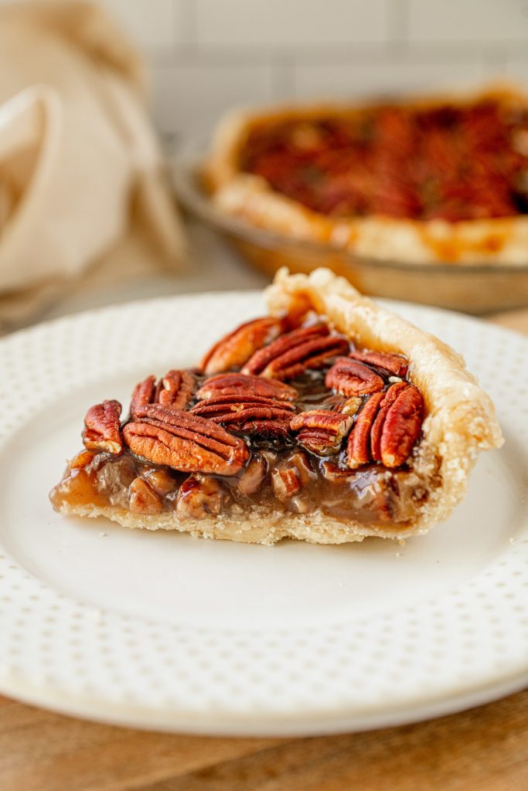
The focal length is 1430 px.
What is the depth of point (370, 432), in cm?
35.5
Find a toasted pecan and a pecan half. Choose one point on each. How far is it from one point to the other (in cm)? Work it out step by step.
Toasted pecan: pixel (103, 428), depth ~ 36.8 cm
Pecan half: pixel (185, 441), depth ~ 35.9 cm
Offset across the image ~ 2.1 cm
Depth offset = 36.8 - 35.9 = 0.9 cm
Total distance = sqrt(offset across the image**2 + depth offset**2) = sqrt(2.1**2 + 0.9**2) = 2.3 cm
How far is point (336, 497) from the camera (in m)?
0.358
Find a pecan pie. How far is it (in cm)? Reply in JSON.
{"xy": [291, 430], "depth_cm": 36.4}
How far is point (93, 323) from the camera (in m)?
0.452
